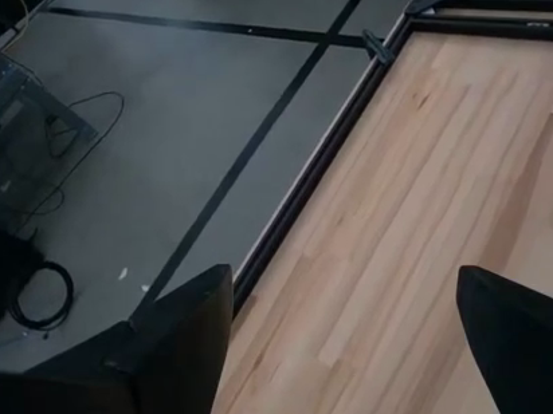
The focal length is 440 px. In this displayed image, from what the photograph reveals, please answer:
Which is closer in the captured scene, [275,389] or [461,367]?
[461,367]

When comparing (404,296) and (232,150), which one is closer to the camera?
(404,296)

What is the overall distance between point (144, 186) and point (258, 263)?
1.802 meters

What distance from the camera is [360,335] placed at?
49.5 cm

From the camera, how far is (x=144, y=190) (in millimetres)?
2260

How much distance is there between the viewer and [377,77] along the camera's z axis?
27.02 inches

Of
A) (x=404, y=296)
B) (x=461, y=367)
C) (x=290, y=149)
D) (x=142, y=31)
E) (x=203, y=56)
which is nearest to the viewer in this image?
(x=461, y=367)

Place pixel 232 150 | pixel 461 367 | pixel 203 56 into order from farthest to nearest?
pixel 203 56 > pixel 232 150 > pixel 461 367

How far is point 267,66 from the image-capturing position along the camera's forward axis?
2352 mm

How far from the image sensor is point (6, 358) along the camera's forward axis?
2.073 m

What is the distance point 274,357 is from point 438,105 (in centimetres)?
41.7

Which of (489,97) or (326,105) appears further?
(326,105)

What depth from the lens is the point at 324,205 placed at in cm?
61.4

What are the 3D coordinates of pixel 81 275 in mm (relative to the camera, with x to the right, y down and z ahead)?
(-931, 329, 2137)

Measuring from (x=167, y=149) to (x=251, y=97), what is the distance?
0.528 metres

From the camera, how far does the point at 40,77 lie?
141.03 inches

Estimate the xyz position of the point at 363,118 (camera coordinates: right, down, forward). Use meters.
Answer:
(0.135, -0.137, 0.667)

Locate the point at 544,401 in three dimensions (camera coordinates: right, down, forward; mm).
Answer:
(46, 34, 71)

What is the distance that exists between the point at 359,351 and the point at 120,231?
1.894 meters

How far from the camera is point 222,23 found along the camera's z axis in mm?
2806

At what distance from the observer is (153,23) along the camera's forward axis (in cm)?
322.2

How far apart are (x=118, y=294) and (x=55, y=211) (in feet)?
2.849

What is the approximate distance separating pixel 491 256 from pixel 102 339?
1.590 ft
